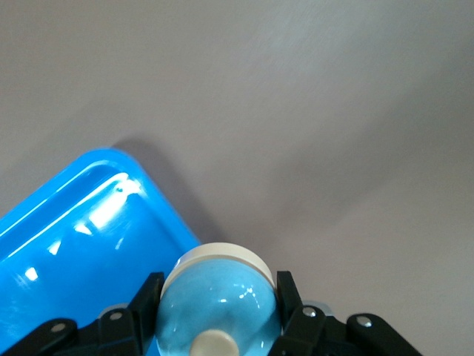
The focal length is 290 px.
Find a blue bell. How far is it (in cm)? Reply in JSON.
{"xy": [219, 308], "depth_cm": 11.5}
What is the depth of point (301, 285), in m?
0.292
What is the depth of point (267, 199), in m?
0.281
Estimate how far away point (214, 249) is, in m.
0.142
